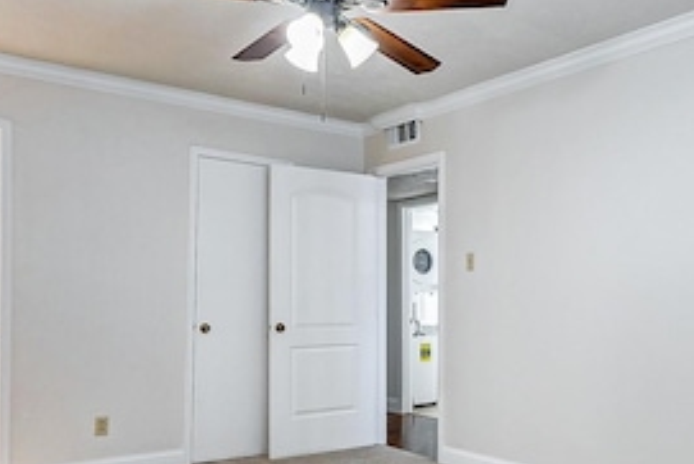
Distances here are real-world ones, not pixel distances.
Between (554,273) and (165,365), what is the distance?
2.52m

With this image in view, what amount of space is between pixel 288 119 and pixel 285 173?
445 mm

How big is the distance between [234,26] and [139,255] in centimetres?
173

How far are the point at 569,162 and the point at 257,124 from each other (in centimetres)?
231

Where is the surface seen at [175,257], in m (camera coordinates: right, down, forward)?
(-1.03, 0.18, 5.01)

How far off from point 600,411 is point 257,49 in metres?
2.39

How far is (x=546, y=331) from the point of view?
4.03m

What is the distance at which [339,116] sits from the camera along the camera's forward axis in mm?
5571

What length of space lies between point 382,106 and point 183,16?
70.0 inches

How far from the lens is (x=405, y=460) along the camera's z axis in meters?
4.86

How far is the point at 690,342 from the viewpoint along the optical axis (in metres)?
3.21

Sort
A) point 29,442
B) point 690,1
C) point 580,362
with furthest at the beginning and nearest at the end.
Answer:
point 29,442 > point 580,362 > point 690,1

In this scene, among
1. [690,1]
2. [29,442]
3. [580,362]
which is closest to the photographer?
[690,1]

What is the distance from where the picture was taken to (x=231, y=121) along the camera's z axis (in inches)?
208

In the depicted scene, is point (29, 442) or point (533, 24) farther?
point (29, 442)

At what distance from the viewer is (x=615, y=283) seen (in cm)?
361

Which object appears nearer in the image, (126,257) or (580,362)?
(580,362)

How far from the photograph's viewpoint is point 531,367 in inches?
162

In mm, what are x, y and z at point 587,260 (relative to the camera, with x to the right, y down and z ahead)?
(1292, 151, 3793)

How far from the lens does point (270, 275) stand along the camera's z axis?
5.22 metres

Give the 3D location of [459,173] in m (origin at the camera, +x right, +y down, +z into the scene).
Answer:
(0.75, -0.37, 4.77)

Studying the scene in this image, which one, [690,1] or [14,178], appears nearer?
[690,1]

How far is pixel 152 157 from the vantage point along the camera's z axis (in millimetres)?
4993
